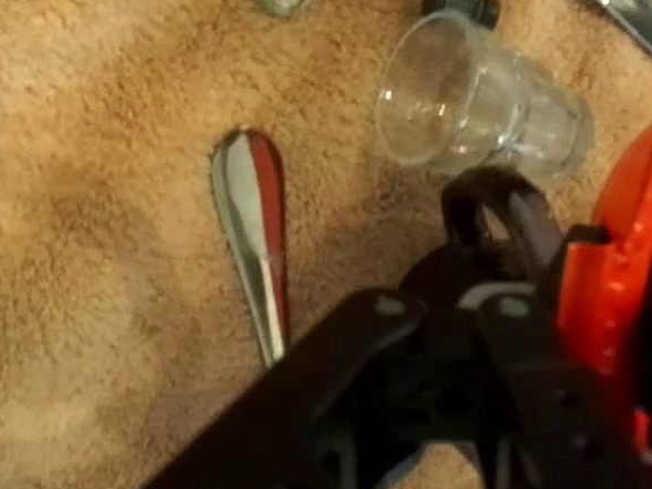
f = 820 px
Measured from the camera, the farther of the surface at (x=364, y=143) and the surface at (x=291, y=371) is the surface at (x=364, y=143).
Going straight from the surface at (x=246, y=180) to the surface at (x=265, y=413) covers 166 millimeters.
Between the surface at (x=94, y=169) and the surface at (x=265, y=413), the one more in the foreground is the surface at (x=265, y=413).
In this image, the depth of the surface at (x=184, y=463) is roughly 96 millimeters.
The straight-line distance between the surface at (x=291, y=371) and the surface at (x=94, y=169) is 159 millimeters.
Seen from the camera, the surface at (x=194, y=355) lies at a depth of 273 millimeters.
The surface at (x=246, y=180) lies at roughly 264 millimeters from the camera.
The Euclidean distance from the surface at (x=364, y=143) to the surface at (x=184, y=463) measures 192 millimeters.
